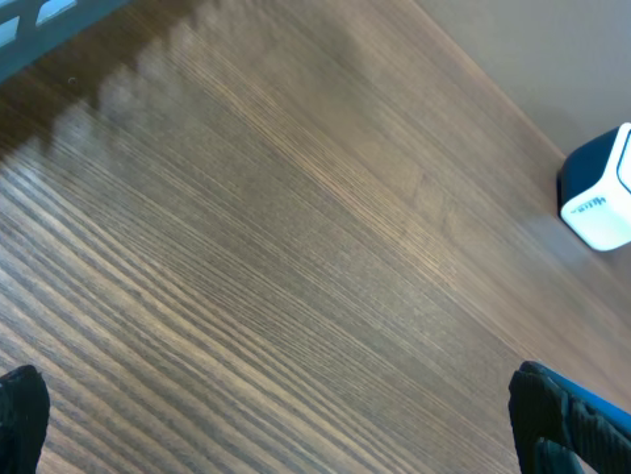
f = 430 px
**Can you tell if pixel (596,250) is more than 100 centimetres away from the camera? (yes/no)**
no

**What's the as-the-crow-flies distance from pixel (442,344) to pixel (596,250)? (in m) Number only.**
0.347

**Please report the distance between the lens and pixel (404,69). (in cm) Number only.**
44.6

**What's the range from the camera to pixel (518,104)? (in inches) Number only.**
23.5

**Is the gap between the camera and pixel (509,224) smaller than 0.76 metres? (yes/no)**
yes

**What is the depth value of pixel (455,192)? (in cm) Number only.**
39.9

